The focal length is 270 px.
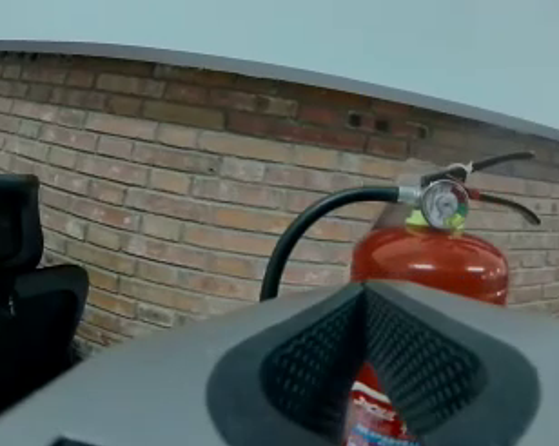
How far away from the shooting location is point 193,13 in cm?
51.1

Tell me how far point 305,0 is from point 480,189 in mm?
699

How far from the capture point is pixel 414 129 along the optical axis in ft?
2.11

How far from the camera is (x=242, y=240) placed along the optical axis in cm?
71.6

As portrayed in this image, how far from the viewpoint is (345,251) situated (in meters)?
0.70

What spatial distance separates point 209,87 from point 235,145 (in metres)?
0.17

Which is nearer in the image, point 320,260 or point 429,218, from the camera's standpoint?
point 429,218

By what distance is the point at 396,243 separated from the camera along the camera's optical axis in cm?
18.7

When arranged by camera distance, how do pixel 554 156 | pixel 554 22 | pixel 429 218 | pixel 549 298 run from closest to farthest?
pixel 429 218 → pixel 554 22 → pixel 554 156 → pixel 549 298

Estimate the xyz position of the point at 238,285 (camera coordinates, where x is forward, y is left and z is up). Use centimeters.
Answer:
(73.1, 10.4, -15.8)

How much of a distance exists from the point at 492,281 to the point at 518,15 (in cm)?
82.9

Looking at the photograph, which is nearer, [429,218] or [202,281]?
[429,218]

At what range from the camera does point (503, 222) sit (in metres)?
0.65

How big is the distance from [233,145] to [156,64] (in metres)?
0.33

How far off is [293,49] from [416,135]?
0.40 m

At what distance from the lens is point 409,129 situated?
2.116ft

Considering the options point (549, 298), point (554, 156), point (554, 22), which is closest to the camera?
point (554, 22)

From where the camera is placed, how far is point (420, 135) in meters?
0.64

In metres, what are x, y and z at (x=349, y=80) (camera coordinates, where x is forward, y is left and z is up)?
(0.521, -0.140, 0.304)

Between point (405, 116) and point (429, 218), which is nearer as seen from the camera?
point (429, 218)

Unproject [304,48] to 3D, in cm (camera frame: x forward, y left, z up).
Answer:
(50.3, -3.5, 36.6)

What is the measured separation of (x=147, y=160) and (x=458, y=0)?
0.92 metres

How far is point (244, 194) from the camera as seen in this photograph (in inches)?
27.64
